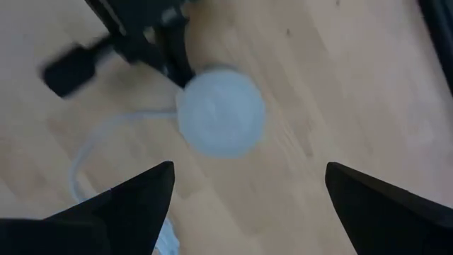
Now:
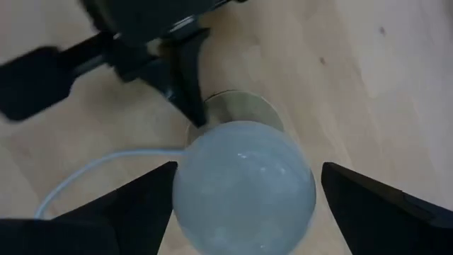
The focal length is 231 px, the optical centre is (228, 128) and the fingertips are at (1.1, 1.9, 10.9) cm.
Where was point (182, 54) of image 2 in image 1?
[171, 38]
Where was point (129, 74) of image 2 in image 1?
[133, 59]
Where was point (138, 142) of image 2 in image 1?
[141, 108]
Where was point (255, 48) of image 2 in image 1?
[232, 28]
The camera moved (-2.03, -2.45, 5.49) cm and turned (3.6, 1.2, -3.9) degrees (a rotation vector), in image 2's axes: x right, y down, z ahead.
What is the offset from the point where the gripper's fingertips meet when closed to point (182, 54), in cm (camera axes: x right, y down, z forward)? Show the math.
Match in image 1: (171, 38)
Lens distortion: small
Corrected for the turn = (171, 38) rotated by (-3.6, -1.2, 3.9) degrees = (173, 50)
Disparity in x = 173 - 182 = -9 px, too small to triangulate
Estimated depth: about 15.4 cm
Right of the camera = (x - centre x) * depth / focal length = (182 - 228) * 15.4 / 231 = -3.1 cm
Down from the camera = (y - centre y) * depth / focal length = (54 - 128) * 15.4 / 231 = -4.9 cm
From the fingertips = (right, down, depth) - fingertips = (-3.1, -4.9, 15.4) - (1.1, 1.9, 10.9) = (-4.2, -6.8, 4.5) cm
Would the fingertips close on that exact spot? no
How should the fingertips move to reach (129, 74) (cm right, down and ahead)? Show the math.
Match in image 1: (133, 59)
Lens distortion: small, but there's too little parallax to triangulate reliably
Estimated depth: about 13.8 cm
Right of the camera = (x - centre x) * depth / focal length = (129 - 228) * 13.8 / 231 = -5.9 cm
Down from the camera = (y - centre y) * depth / focal length = (74 - 128) * 13.8 / 231 = -3.2 cm
From the fingertips = (right, down, depth) - fingertips = (-5.9, -3.2, 13.8) - (1.1, 1.9, 10.9) = (-7.0, -5.1, 2.9) cm
Would the fingertips close on that exact spot? no
